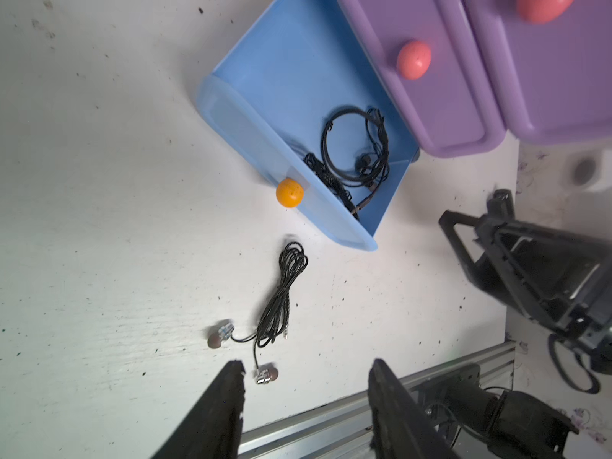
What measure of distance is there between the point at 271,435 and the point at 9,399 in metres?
0.209

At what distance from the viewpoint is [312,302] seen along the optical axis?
28.9cm

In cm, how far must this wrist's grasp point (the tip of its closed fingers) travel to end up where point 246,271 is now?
15.9

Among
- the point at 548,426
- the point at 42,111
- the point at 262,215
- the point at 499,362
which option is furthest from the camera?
the point at 499,362

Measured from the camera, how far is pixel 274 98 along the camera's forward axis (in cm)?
24.9

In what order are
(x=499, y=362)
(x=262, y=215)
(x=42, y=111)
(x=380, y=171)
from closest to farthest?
(x=42, y=111), (x=262, y=215), (x=380, y=171), (x=499, y=362)

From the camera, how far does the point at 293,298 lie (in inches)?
10.83

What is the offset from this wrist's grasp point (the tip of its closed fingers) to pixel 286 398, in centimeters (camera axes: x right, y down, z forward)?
(-2.2, 11.9, 18.1)

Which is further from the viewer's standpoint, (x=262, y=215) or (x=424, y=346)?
(x=424, y=346)

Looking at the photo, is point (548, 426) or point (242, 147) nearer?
point (242, 147)

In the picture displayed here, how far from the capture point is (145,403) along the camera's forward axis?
20.4 centimetres

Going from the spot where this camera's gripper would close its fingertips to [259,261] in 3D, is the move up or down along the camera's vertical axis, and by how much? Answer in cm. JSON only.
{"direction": "up", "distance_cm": 2.0}

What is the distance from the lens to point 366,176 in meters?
0.293

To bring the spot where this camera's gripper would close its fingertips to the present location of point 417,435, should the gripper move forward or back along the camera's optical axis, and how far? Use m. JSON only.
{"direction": "back", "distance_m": 0.034}

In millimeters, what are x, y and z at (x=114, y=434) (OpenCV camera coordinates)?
(-143, 143, 194)

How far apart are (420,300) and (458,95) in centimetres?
29.9

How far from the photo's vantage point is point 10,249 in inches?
6.26

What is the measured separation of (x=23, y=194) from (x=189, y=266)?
0.108 metres

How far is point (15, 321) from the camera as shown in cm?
16.2

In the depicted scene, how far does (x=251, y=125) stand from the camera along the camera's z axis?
169 mm

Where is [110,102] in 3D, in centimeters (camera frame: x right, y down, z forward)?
(-13.8, -8.4, 18.1)

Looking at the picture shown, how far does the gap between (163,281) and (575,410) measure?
0.853m

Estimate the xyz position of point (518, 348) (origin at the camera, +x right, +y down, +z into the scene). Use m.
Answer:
(0.537, 0.282, 0.650)

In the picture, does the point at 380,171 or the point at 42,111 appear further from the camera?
the point at 380,171

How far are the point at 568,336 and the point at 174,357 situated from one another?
0.292 m

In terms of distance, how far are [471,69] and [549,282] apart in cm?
15.4

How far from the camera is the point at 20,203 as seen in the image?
16.0cm
